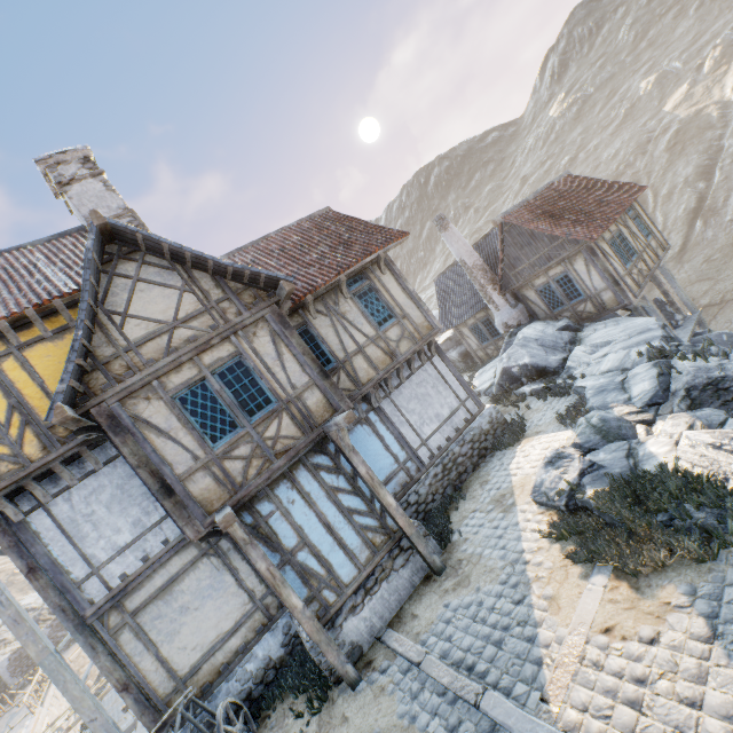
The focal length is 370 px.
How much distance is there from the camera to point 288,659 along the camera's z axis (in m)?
8.55

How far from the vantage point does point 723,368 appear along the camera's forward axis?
299 inches

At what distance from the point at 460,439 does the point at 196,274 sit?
336 inches

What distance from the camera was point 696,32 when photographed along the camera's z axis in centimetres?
5384

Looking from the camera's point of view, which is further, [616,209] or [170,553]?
[616,209]

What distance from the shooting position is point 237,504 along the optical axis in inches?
281

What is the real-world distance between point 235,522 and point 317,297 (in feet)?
20.1

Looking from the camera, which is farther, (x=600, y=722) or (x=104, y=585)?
(x=104, y=585)

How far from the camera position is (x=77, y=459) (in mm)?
8164

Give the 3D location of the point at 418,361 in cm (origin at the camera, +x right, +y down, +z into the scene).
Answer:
(166, -16, 1167)

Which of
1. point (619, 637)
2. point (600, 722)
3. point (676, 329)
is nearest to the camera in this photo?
point (600, 722)

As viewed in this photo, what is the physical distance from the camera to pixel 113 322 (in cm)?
714

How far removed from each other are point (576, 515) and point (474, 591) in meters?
2.35

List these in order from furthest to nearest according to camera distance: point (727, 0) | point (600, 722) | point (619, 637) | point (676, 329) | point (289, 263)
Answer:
1. point (727, 0)
2. point (676, 329)
3. point (289, 263)
4. point (619, 637)
5. point (600, 722)

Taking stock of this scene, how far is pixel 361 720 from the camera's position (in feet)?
19.9

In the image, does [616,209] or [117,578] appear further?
[616,209]

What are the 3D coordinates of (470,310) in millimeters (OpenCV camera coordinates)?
(5789, -3102, 20469)

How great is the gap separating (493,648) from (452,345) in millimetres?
21125

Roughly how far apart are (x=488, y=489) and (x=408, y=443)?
2.46 metres

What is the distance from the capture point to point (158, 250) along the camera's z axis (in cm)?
762

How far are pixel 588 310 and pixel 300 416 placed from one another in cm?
1392

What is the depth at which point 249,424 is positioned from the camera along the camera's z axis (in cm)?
755

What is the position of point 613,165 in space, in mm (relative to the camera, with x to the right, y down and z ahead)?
(33398, -27199, 49594)
